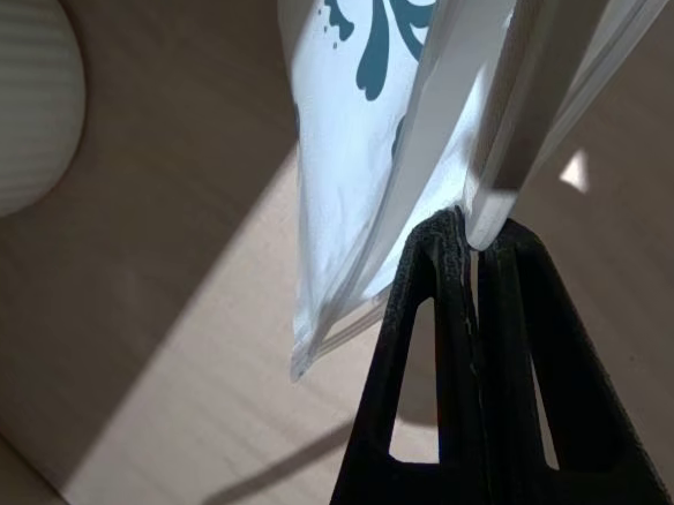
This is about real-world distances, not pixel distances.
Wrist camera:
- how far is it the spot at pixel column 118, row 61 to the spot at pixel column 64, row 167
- around 4.1 cm
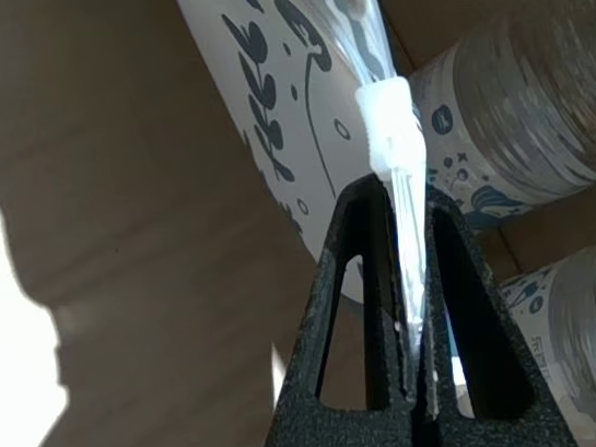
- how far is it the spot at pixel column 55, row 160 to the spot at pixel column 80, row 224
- around 2.4 cm
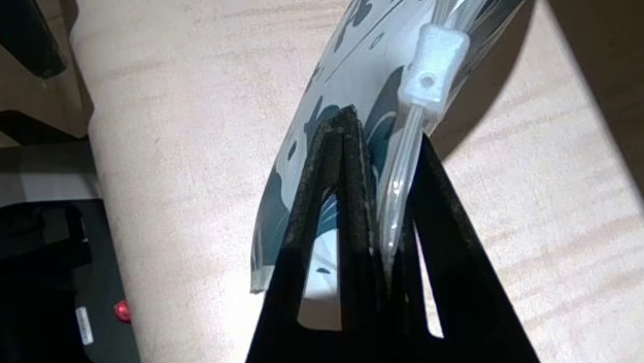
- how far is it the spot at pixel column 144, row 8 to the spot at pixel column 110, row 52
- around 2.4 cm
